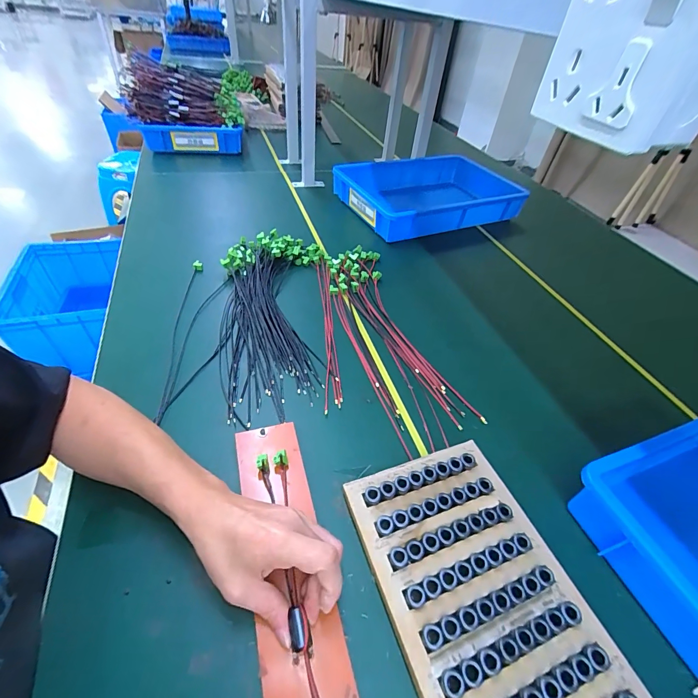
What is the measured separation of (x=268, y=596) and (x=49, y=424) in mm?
263

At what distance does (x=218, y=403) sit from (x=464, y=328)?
0.439 meters

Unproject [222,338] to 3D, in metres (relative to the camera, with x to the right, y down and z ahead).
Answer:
(-0.195, -0.016, 0.549)

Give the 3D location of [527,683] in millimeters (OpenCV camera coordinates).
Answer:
(143, 268, 286)

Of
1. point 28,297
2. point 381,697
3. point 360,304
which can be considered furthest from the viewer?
point 28,297

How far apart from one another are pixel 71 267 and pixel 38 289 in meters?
0.115

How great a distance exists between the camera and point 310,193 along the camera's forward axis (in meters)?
0.946

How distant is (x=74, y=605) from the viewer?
316mm

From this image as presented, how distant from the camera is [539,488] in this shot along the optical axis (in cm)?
44.8

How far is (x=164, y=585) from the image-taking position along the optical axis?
13.05 inches

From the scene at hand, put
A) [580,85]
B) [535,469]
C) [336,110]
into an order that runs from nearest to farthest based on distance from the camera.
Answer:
[580,85] → [535,469] → [336,110]

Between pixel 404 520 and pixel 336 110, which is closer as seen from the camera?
pixel 404 520

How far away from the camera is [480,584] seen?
1.102ft

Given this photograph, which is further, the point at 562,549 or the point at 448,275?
the point at 448,275

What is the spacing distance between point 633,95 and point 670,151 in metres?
2.709

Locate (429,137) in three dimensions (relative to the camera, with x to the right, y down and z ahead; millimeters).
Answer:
(426, -1117, 1888)

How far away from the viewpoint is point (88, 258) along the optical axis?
3.690 feet

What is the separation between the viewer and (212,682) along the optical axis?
0.949ft

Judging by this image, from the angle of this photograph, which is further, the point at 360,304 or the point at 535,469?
the point at 360,304

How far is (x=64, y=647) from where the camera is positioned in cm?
29.8

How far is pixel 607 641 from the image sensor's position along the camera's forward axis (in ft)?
1.024

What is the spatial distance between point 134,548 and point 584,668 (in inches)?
16.17

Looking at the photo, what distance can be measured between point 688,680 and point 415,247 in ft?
2.475
